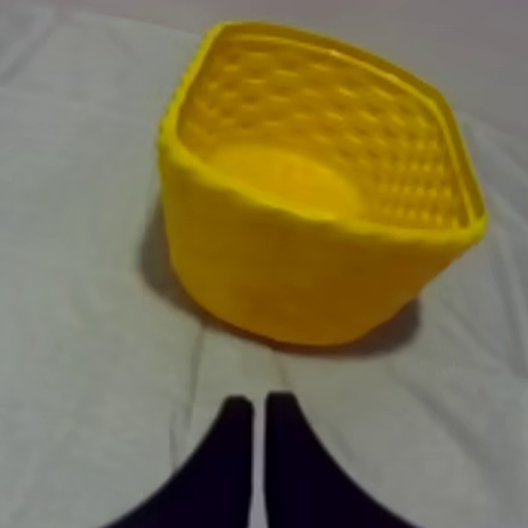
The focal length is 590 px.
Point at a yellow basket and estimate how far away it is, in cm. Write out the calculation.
Pixel: (303, 241)
Edges: (164, 120), (448, 262)
Apparent span = sqrt((448 - 164)^2 + (262 - 120)^2) = 318 px
Actual span: about 16.0 cm
Distance from the camera = focal length * actual span / apparent span = 590 * 16.0 / 318 = 29.7 cm
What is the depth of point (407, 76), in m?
0.42
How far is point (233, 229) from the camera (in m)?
0.28
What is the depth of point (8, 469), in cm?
24.6
